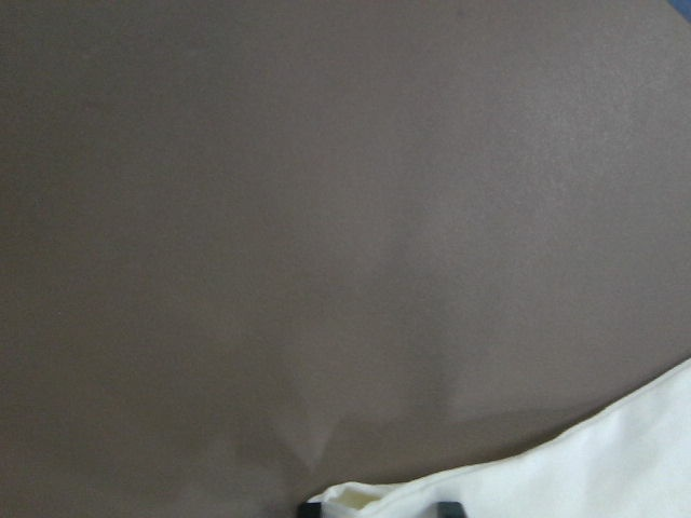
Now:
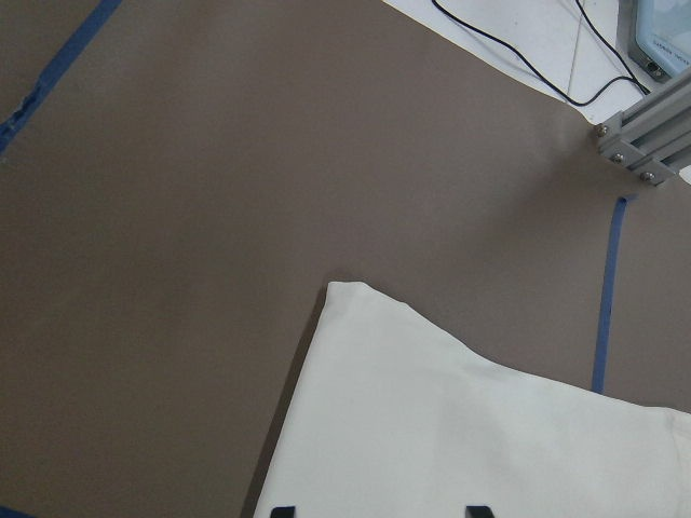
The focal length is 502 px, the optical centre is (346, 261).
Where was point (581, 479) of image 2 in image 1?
out of view
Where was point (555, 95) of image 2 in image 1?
out of view
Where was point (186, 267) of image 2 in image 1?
out of view
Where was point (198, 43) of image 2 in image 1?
out of view
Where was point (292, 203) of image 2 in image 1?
out of view
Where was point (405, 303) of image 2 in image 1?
out of view
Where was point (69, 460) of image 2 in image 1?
out of view
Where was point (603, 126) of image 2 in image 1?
out of view
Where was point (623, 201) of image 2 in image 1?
out of view
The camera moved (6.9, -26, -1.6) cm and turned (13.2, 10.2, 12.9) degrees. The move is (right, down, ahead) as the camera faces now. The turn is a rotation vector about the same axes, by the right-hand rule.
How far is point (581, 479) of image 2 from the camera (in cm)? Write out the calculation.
Match in image 1: out of view, so can't triangulate
Depth by eye ≈ 32.0 cm
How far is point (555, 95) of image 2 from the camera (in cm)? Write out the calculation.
Match in image 1: out of view, so can't triangulate
Depth by eye ≈ 58.7 cm
